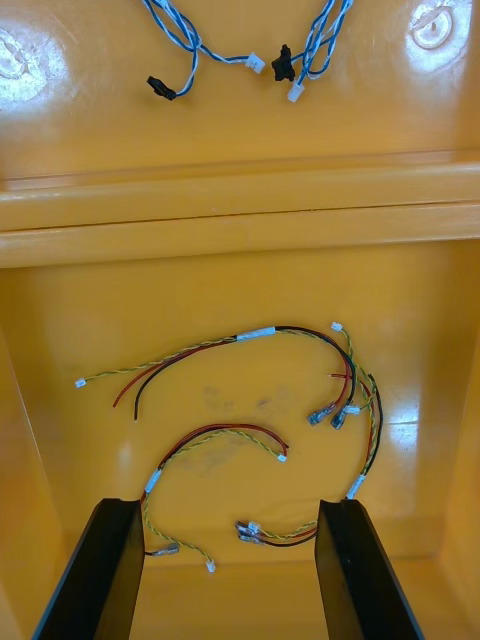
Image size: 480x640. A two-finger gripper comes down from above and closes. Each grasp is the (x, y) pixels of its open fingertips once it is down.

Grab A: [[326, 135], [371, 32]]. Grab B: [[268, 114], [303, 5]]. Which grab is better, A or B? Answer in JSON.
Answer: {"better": "B", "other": "misses"}

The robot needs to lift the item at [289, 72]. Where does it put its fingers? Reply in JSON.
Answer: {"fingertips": [[267, 17], [309, 117]]}

